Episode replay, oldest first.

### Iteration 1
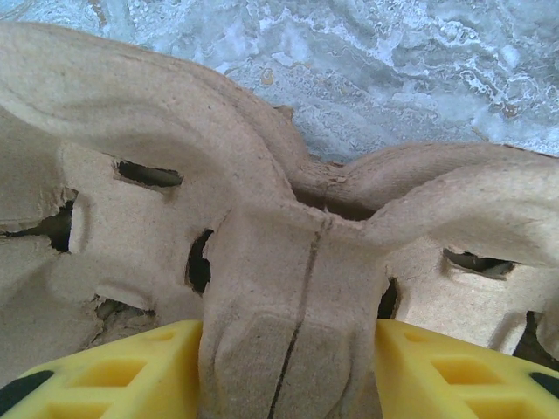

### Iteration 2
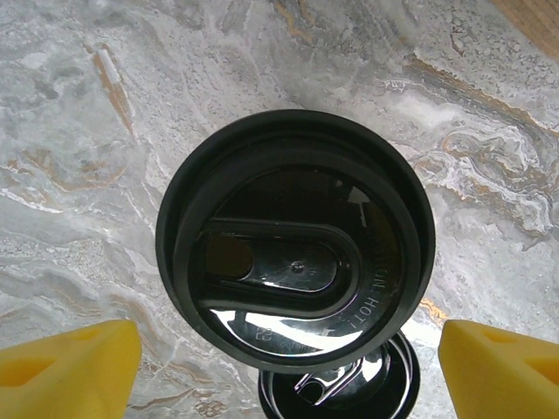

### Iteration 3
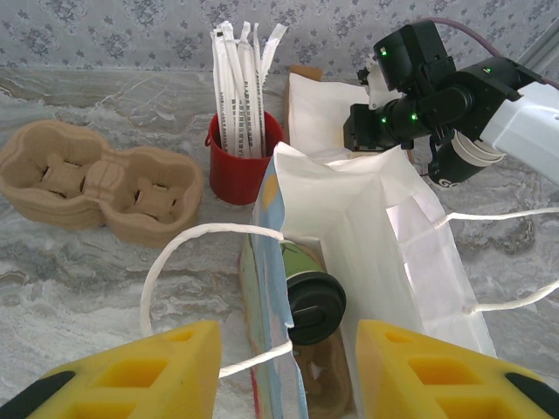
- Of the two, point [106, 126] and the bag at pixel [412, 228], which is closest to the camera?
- The nearer one is the bag at pixel [412, 228].
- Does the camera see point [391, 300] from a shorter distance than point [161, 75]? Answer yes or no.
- Yes.
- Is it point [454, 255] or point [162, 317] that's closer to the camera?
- Point [454, 255], by the look of it.
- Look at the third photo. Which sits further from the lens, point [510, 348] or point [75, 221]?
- Point [510, 348] is the more distant one.
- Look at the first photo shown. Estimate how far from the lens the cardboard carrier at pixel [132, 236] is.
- The camera is 10.9 centimeters from the cardboard carrier at pixel [132, 236].
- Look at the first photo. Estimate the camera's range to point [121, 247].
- Estimated at 11.0 centimeters.
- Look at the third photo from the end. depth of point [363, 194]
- 7.3 centimeters.
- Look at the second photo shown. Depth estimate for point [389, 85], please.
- 19.9 centimeters from the camera.
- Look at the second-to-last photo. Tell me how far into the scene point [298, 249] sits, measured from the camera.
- Somewhere near 9.9 centimeters.
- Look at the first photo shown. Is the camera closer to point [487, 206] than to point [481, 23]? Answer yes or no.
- Yes.
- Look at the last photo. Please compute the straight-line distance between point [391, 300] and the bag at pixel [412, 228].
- I'd say 7.4 centimeters.
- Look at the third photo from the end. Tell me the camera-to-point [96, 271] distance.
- Estimated at 11.4 centimeters.
